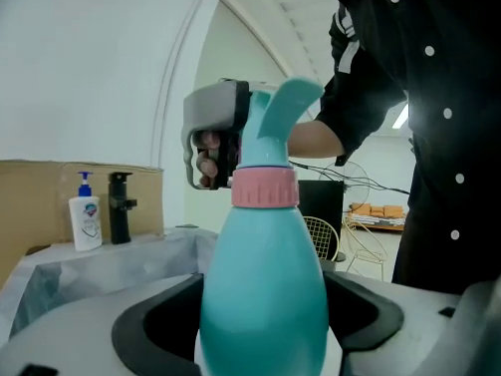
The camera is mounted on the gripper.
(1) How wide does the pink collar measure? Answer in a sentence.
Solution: A gripper closing on the pink collar needs an opening of about 2.2 cm.
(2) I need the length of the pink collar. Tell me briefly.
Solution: Tip to tip, the pink collar measures about 3.7 cm.
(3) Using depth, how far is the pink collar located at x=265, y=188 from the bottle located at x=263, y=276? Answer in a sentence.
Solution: The bottle lies at a distance from the pink collar of about 4.4 cm.
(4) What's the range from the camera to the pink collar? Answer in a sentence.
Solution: Along the camera's viewing axis, the pink collar is 7.8 cm out.
